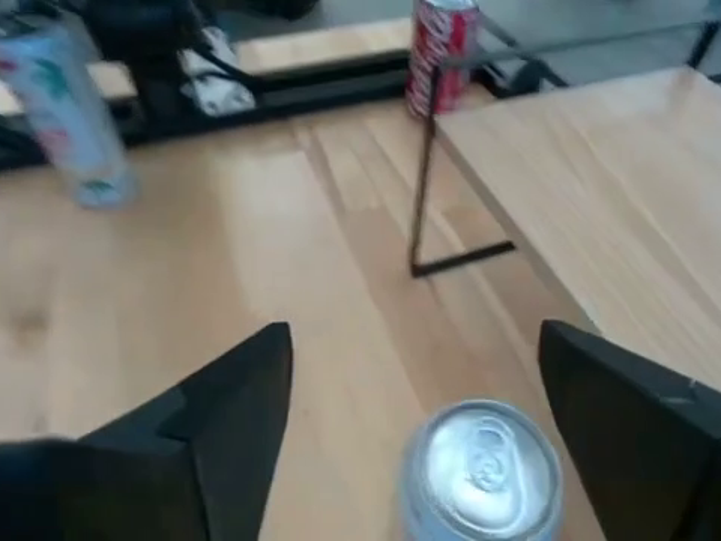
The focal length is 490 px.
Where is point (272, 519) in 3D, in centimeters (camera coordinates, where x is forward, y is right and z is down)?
(28.3, -5.1, 14.4)

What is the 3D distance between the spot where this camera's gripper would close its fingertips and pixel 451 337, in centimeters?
26.2

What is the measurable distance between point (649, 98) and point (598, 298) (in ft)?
0.585

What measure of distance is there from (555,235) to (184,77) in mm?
414

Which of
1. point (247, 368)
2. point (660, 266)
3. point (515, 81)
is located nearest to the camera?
point (247, 368)

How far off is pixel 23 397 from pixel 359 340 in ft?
0.760

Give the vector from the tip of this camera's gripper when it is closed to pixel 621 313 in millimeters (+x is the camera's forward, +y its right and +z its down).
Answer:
(91, 96, -1)

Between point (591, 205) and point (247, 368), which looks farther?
point (591, 205)

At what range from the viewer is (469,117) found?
0.291m

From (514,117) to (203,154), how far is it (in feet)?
1.088

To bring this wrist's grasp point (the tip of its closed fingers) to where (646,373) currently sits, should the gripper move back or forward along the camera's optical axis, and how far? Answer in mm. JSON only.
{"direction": "back", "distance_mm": 28}

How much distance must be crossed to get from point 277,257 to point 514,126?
21.8 cm

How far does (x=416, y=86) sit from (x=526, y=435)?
0.408 meters

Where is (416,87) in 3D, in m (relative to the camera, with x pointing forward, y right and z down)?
(0.509, 0.059, -0.190)

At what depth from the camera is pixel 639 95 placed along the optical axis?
30.9 cm

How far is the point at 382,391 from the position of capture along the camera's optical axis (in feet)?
1.099

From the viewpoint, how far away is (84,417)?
32.1 centimetres

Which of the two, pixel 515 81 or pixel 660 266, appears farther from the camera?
pixel 515 81

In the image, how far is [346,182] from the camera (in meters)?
0.477

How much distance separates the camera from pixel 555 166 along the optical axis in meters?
0.262

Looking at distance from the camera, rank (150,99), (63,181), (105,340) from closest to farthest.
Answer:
(105,340)
(63,181)
(150,99)

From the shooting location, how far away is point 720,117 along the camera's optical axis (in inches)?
11.50

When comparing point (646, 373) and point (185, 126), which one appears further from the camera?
point (185, 126)

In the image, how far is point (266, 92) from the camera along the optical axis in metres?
0.555

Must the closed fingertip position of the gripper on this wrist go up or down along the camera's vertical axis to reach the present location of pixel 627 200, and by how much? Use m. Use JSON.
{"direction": "up", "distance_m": 0.054}

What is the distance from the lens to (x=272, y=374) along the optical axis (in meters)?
0.089

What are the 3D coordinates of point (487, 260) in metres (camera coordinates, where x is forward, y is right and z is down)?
(0.413, 0.108, -0.008)
